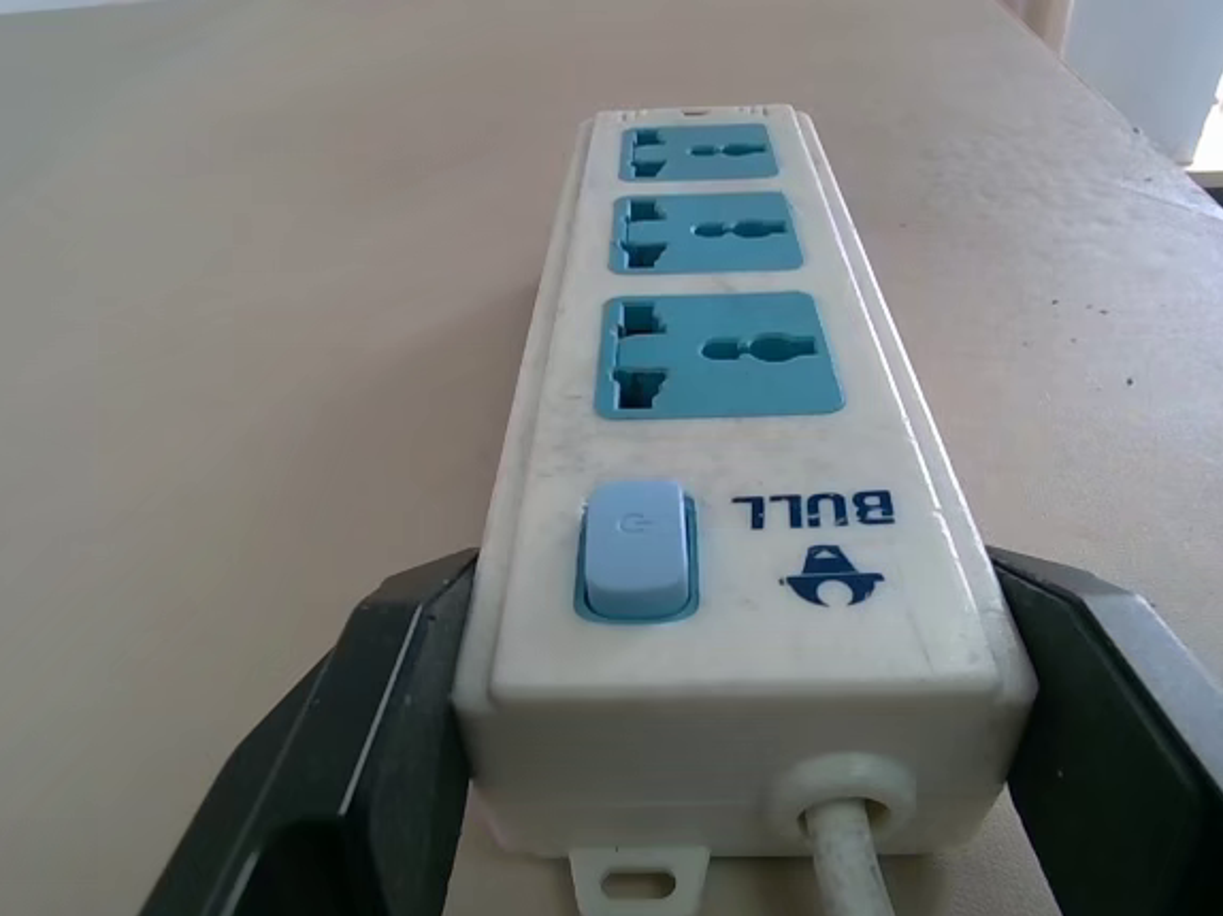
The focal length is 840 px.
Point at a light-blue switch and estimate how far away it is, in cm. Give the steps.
Location: (633, 550)
Edges: (578, 550), (693, 550)
Span in the image = 693 - 578 = 115 px
Physical span: about 1.2 cm
Depth = focal length * physical span / span in the image = 840 * 1.2 / 115 = 8.8 cm
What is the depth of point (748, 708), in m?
0.08
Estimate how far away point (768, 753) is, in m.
0.08
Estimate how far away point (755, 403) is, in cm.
10.8
